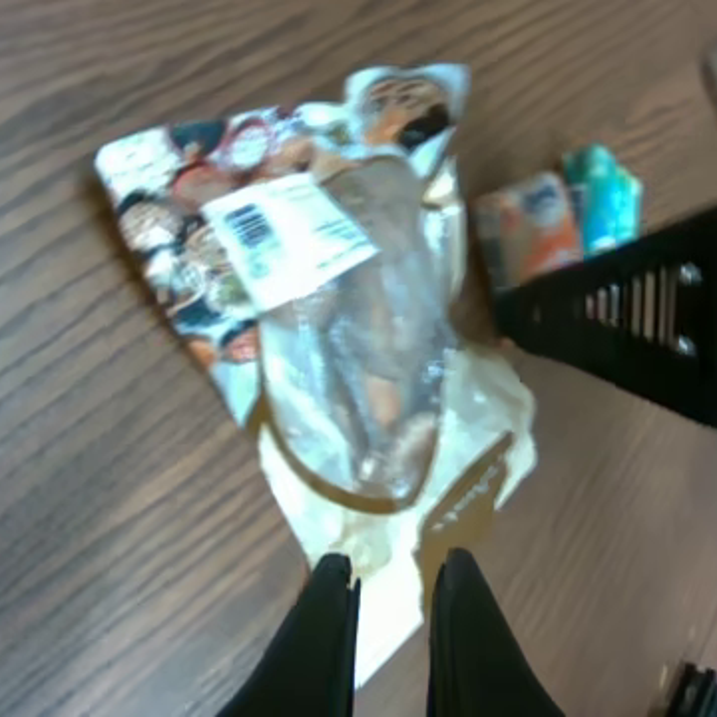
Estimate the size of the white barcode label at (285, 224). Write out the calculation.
Actual size ≈ 4.0 cm
Endpoints: (261, 181), (320, 285)
Size in the image = √((320 − 261)² + (285 − 181)²) = 120 px
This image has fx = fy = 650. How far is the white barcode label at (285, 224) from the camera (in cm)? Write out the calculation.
Distance = focal length × actual size ÷ size in the image = 650 × 4.0 ÷ 120 = 21.7 cm
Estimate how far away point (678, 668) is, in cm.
45.6
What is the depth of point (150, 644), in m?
0.207
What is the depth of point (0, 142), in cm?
18.5
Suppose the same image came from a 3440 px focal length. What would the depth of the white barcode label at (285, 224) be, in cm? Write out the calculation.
Distance = focal length × actual size ÷ size in the image = 3440 × 4.0 ÷ 120 = 114.7 cm
